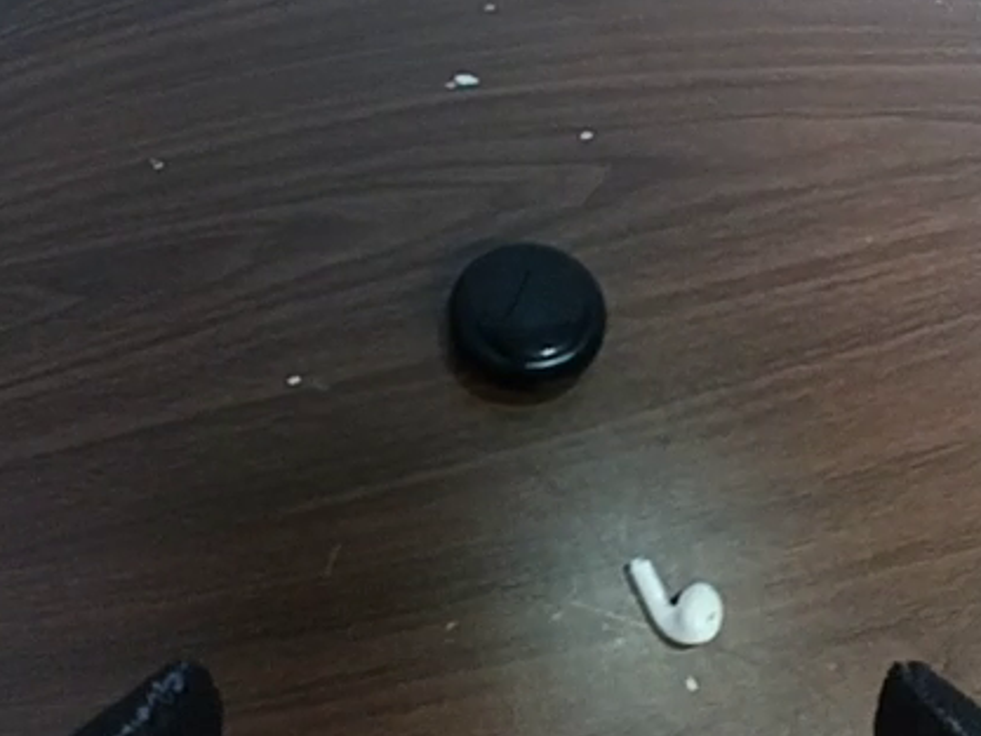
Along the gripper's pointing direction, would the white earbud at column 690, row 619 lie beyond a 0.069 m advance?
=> yes
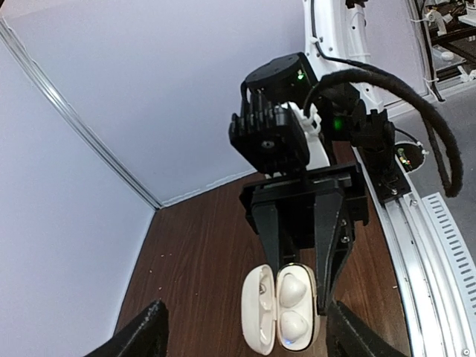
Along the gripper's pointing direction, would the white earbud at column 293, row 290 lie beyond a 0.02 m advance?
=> yes
